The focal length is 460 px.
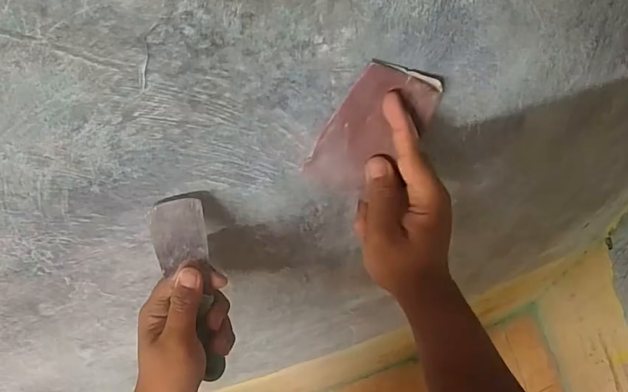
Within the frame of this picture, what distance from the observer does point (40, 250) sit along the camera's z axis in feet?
0.96

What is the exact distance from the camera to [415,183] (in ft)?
1.00

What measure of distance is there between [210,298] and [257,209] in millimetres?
81

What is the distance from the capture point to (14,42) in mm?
165

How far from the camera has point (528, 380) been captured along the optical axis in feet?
4.34

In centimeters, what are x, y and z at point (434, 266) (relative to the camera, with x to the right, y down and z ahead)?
(9.1, 5.0, 32.9)

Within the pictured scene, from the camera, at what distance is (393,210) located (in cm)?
31.8

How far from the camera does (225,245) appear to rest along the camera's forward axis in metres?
0.39

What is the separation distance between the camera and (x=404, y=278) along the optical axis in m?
0.32

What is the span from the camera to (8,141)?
0.21 meters

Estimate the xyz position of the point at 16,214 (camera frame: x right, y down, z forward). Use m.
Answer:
(-0.194, 0.007, 0.253)

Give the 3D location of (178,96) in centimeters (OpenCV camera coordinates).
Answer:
(-7.1, -5.6, 23.6)

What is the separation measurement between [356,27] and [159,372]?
273mm

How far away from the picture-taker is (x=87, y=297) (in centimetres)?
37.9
